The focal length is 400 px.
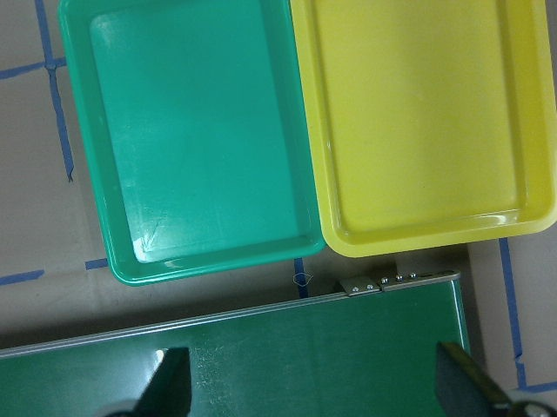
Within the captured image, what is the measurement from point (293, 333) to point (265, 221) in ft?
0.425

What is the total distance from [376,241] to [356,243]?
2.2cm

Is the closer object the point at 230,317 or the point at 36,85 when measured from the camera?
the point at 230,317

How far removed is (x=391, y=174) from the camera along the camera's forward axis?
46.0 cm

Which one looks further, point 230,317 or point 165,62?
point 165,62

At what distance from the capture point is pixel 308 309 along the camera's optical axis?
405 mm

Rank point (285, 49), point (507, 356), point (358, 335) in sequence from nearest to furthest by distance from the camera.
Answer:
point (358, 335)
point (285, 49)
point (507, 356)

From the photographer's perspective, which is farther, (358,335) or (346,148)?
(346,148)

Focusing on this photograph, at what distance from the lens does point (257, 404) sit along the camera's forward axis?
16.23 inches

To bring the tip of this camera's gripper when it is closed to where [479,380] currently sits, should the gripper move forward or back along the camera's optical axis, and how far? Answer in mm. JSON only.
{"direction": "back", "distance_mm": 43}

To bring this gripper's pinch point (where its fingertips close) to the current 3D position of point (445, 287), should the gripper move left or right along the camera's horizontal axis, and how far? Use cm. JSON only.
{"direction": "right", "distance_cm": 15.2}

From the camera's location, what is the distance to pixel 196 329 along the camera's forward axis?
40.8cm

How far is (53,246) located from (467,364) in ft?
1.568

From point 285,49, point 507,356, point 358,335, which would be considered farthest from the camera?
point 507,356

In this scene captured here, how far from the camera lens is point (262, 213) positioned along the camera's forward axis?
46.5cm

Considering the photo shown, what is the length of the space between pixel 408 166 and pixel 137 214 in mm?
315

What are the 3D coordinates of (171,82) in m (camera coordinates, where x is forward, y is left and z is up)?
(0.458, 0.124, 0.143)

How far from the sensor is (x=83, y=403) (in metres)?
0.413

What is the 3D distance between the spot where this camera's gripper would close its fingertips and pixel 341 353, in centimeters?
26.7

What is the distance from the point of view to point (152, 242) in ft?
1.540

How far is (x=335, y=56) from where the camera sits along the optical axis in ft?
1.486

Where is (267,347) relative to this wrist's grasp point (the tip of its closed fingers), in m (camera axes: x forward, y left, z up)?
(0.248, 0.025, -0.083)

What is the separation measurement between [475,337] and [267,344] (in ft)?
0.817

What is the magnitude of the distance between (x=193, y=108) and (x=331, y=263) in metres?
0.238

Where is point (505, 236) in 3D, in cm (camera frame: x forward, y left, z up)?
(43.5, -24.2, -3.0)

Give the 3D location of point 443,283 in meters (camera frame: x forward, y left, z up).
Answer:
(0.401, -0.162, -0.075)

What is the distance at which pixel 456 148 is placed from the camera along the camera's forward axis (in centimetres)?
45.7
